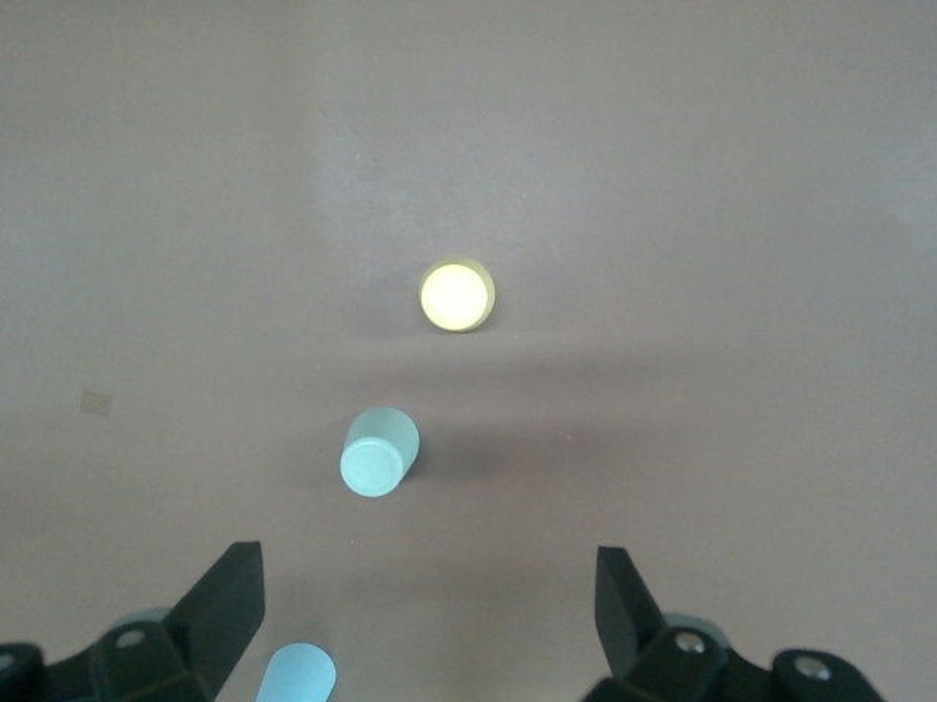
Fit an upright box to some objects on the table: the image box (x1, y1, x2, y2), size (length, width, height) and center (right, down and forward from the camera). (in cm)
light blue cylinder: [341, 407, 420, 497], [6.8, 6.5, 8.1], [-8.5, 9.0, 54.8] cm

